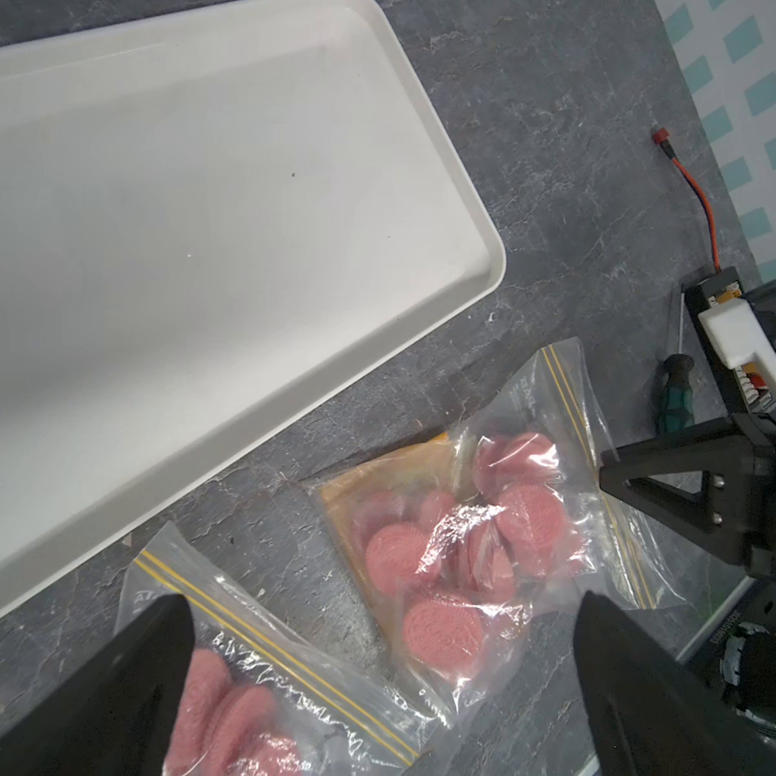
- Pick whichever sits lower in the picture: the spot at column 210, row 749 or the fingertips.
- The spot at column 210, row 749 is lower in the picture.
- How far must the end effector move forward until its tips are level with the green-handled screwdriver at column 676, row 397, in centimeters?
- 26.8 cm or so.
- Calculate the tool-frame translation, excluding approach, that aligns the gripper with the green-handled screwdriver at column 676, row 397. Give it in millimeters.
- To line the gripper up with the green-handled screwdriver at column 676, row 397 in its own frame, it should move 260 mm to the right and 98 mm down.
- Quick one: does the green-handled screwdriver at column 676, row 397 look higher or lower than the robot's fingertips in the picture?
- In the picture, the green-handled screwdriver at column 676, row 397 appears higher than the robot's fingertips.
